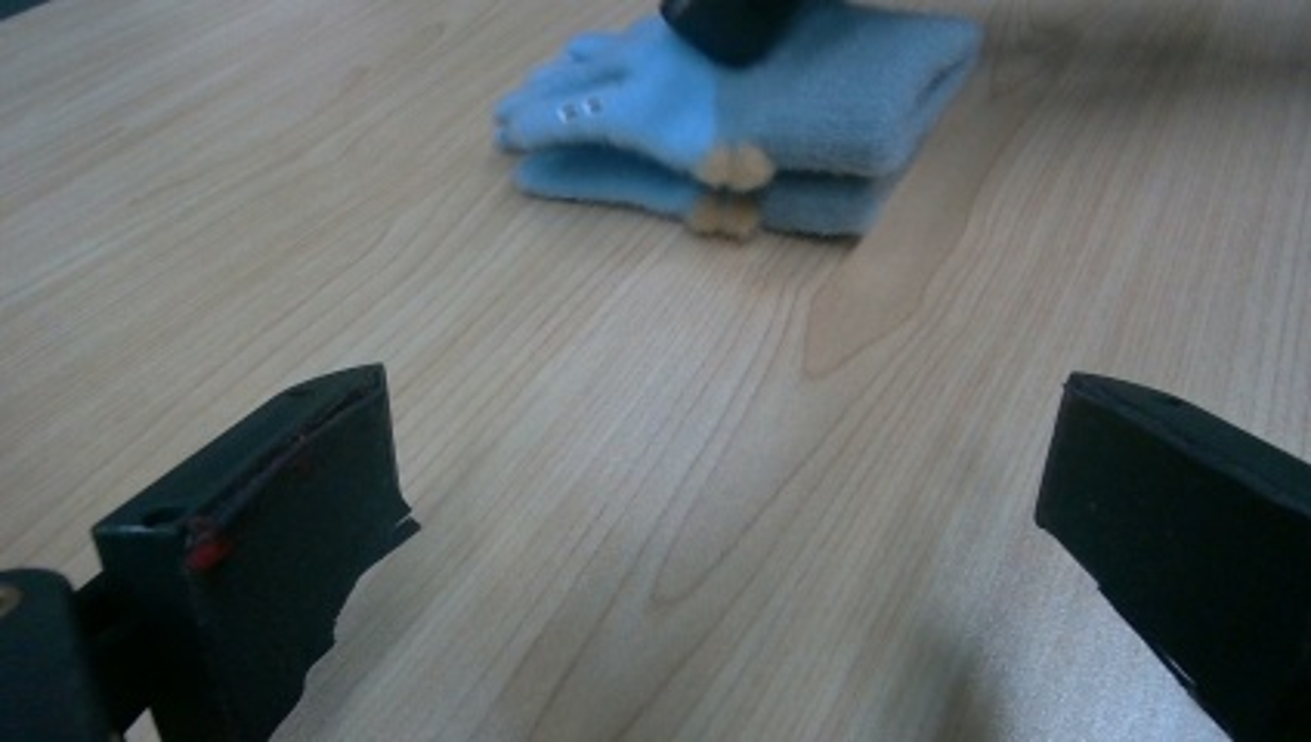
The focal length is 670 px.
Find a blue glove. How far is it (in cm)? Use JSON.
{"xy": [808, 205], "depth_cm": 16.7}
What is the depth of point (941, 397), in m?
0.139
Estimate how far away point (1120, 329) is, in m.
0.145
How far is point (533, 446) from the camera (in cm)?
14.2
